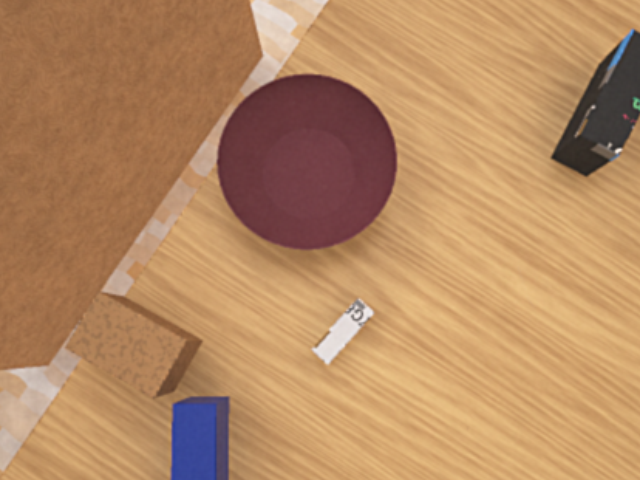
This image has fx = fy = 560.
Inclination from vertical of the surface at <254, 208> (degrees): 46°
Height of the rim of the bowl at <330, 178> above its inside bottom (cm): 3 cm
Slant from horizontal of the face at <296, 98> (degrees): 46°
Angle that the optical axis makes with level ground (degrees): 80°
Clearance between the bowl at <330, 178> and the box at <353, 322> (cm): 4 cm
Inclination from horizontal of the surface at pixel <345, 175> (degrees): 0°
